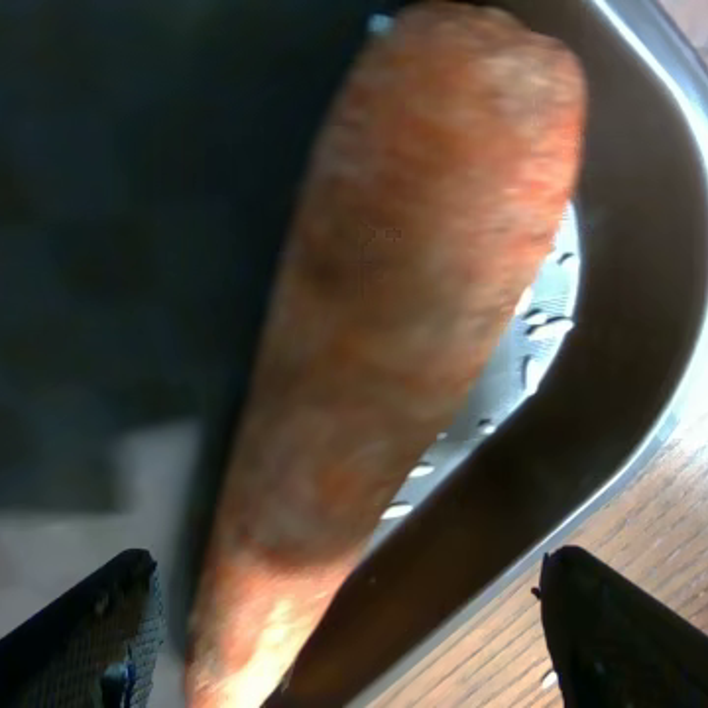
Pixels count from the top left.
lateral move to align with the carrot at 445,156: 1 centimeter to the right
